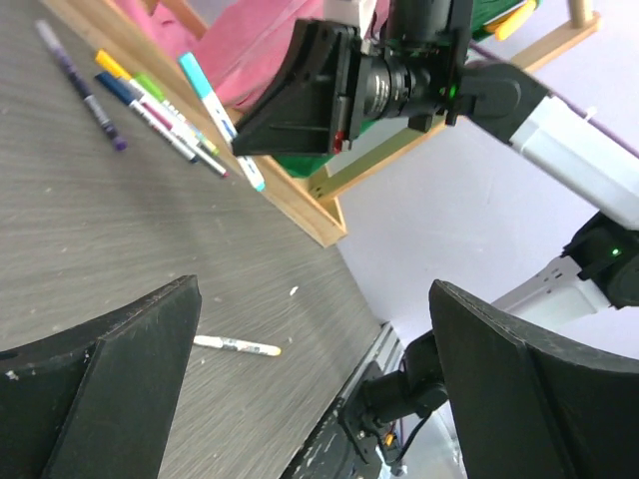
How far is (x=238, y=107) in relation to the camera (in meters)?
0.703

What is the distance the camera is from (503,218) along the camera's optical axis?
30.87 inches

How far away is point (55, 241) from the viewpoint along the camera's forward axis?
285mm

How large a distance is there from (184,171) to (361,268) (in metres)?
0.513

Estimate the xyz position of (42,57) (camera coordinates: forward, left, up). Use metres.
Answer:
(0.366, 0.263, 0.174)

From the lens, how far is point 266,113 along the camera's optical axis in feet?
1.007

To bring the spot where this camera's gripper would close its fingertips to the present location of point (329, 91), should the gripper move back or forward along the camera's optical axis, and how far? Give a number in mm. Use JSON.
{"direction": "forward", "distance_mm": 159}

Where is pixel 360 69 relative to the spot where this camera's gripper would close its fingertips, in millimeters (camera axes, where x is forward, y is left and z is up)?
(149, -34, 149)

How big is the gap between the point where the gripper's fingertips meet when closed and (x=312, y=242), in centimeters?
57.6

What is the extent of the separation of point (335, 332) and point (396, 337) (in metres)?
0.300

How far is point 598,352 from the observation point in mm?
80

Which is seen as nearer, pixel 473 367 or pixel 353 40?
pixel 473 367

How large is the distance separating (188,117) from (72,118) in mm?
176

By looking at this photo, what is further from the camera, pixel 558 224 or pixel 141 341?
pixel 558 224

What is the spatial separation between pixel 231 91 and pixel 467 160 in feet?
1.592

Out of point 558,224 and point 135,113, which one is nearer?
point 135,113

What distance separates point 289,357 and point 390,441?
22.9 centimetres

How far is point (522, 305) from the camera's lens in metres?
0.457

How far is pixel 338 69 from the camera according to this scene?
296mm

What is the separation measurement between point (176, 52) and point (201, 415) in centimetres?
48.2

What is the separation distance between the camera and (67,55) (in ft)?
1.279

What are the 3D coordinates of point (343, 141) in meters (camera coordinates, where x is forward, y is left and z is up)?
(0.330, -0.020, 0.084)

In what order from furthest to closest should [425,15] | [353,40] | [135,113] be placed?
[135,113] > [425,15] > [353,40]

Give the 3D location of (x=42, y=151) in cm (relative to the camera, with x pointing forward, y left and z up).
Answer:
(31.4, 22.6, 7.3)

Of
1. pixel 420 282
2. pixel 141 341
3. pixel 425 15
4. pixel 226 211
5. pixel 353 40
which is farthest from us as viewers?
pixel 420 282

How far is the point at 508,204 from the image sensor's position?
77.8 cm

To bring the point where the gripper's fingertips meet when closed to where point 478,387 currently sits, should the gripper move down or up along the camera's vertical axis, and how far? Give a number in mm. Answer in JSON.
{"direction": "down", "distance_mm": 22}
